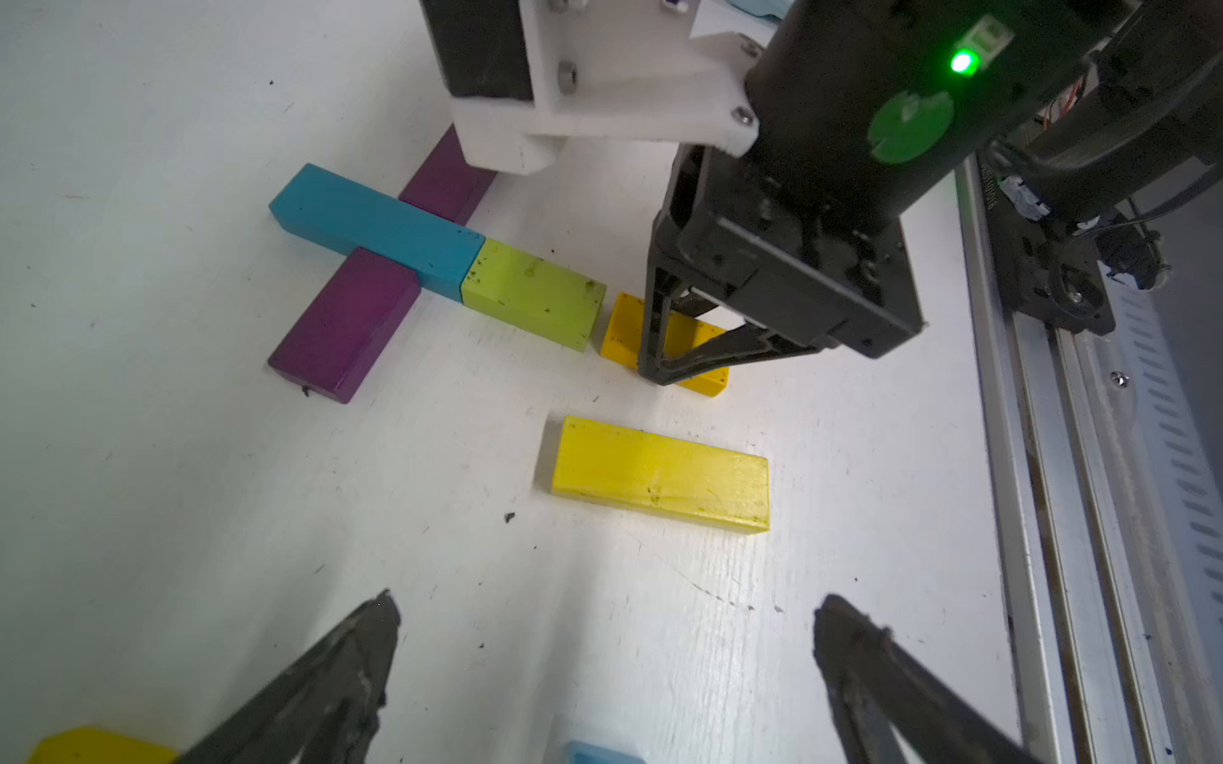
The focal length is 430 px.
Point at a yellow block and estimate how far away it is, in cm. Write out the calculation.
Location: (622, 468)
Edges: (558, 454), (768, 499)
Size in the image = sqrt((768 - 558)^2 + (499 - 454)^2) = 215 px
True size ≈ 8.9 cm
Depth = focal length * true size / size in the image = 430 * 8.9 / 215 = 17.8 cm
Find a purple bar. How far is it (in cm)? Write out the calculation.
Location: (448, 186)
Edges: (424, 161), (479, 201)
Size in the image = sqrt((479 - 424)^2 + (201 - 161)^2) = 68 px
True size ≈ 3.2 cm
Depth = focal length * true size / size in the image = 430 * 3.2 / 68 = 20.2 cm
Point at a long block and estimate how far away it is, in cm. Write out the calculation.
Location: (516, 288)
Edges: (470, 269), (595, 319)
Size in the image = sqrt((595 - 470)^2 + (319 - 269)^2) = 135 px
True size ≈ 6.0 cm
Depth = focal length * true size / size in the image = 430 * 6.0 / 135 = 19.1 cm
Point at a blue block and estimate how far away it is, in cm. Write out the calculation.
Location: (325, 208)
Edges: (282, 190), (469, 267)
Size in the image = sqrt((469 - 282)^2 + (267 - 190)^2) = 202 px
True size ≈ 9.0 cm
Depth = focal length * true size / size in the image = 430 * 9.0 / 202 = 19.2 cm
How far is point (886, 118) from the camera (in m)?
0.10
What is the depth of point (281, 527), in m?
0.16
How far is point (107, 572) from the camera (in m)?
0.14
